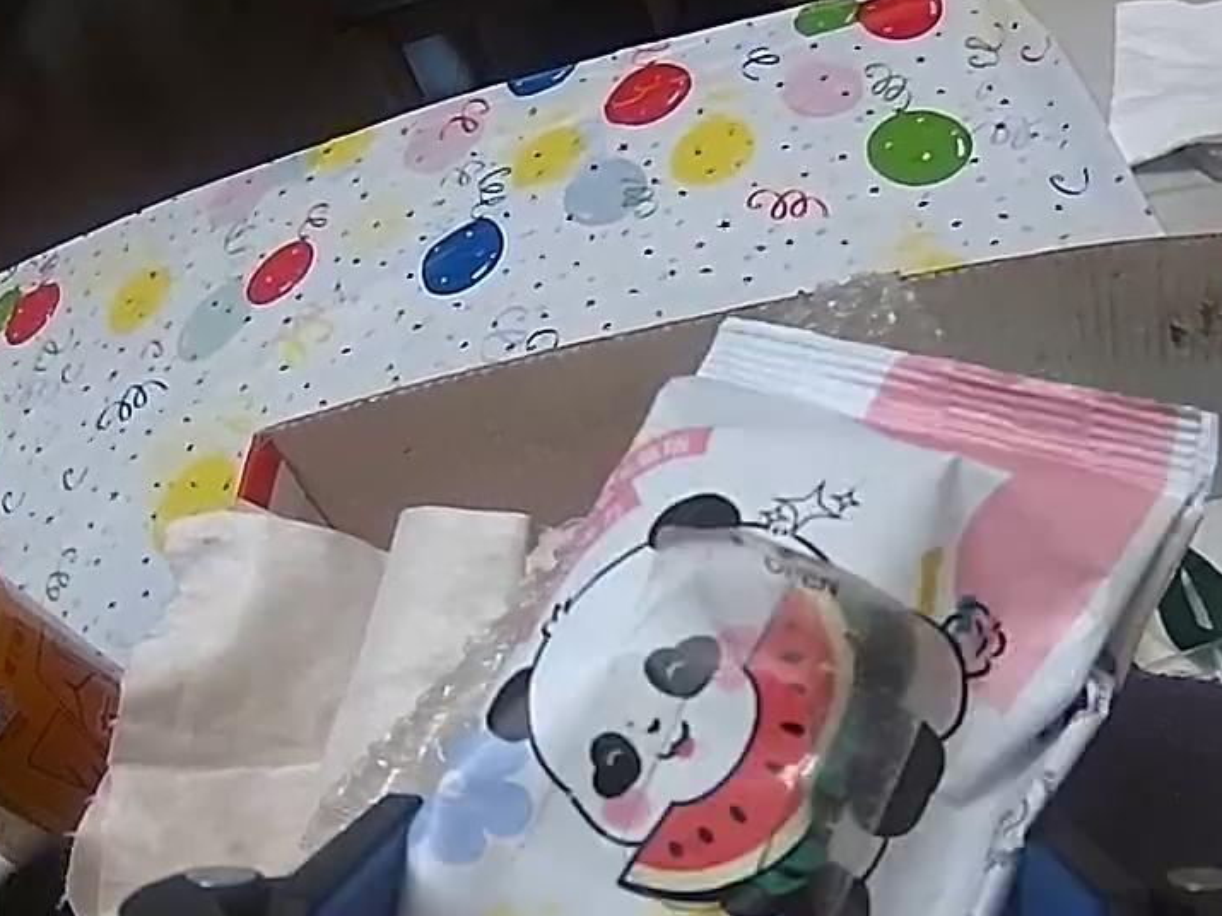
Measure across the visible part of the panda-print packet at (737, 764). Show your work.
True span ≈ 5.8 cm
Opposite edges: (504, 673), (1009, 871)
Span in pixels = √((1009 - 504)² + (871 - 673)²) = 542 px
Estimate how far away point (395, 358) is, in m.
0.502
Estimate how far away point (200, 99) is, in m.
2.391
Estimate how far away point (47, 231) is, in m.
2.262
